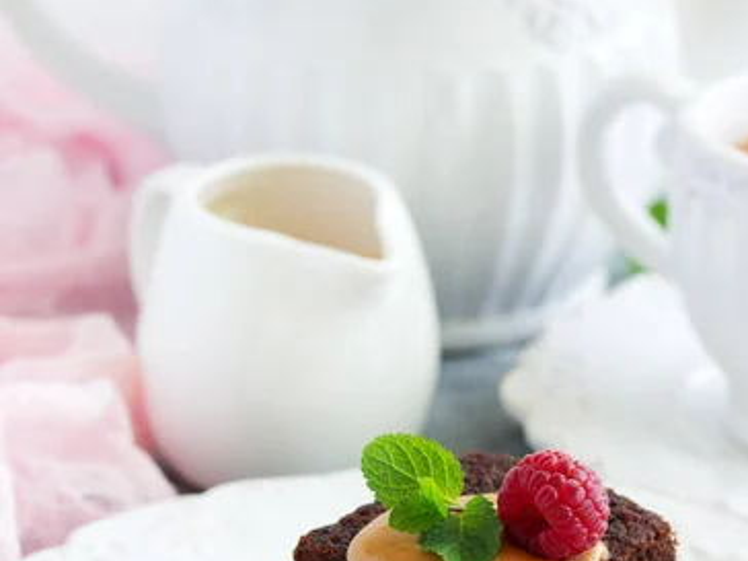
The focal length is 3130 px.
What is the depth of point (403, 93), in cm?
82.1
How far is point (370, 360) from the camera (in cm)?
77.9
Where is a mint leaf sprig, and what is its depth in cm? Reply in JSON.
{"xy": [432, 502], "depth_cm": 63.9}
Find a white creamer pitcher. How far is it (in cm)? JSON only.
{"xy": [280, 317], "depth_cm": 76.6}
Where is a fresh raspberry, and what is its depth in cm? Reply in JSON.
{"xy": [553, 506], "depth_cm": 63.4}
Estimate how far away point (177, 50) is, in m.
0.852
